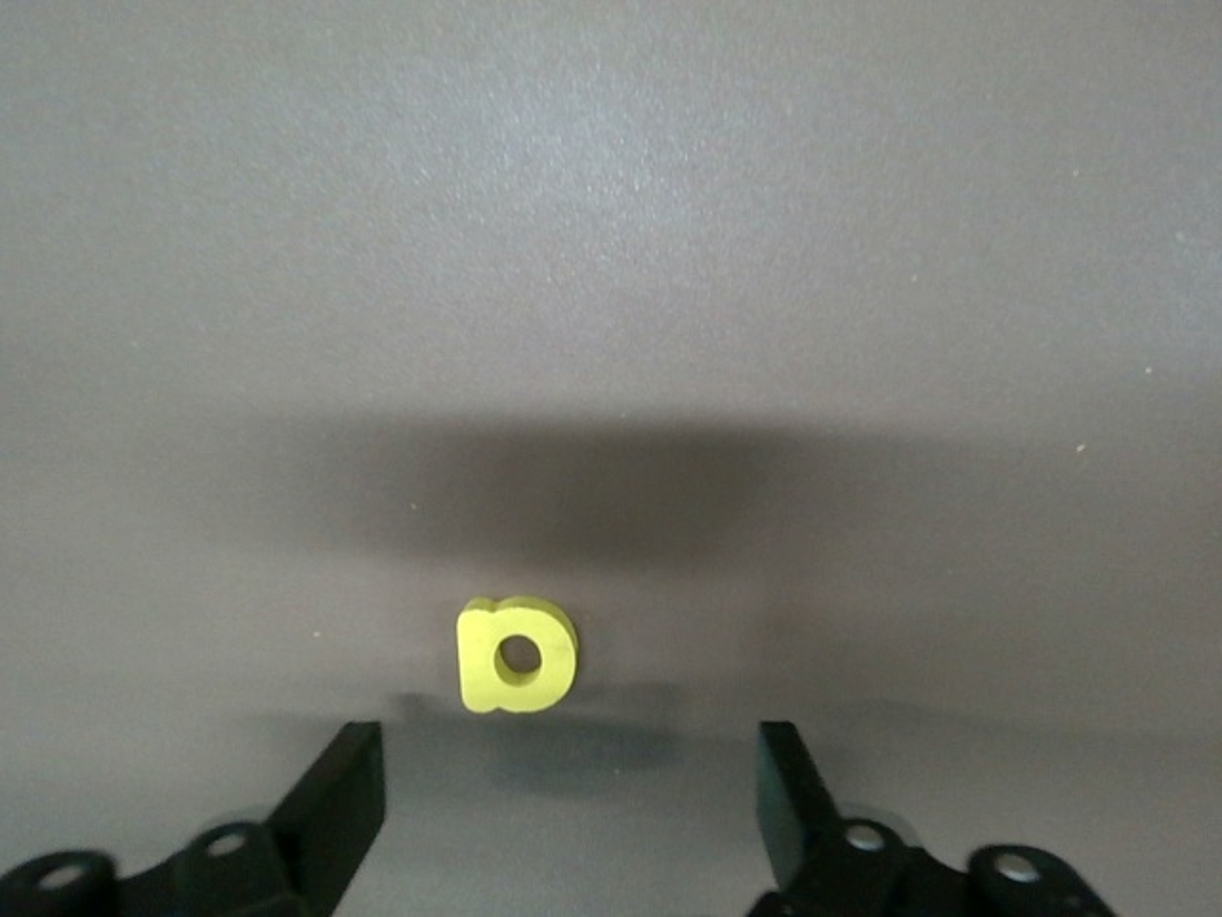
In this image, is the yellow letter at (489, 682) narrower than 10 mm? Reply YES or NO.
NO

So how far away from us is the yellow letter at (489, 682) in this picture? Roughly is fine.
16 cm

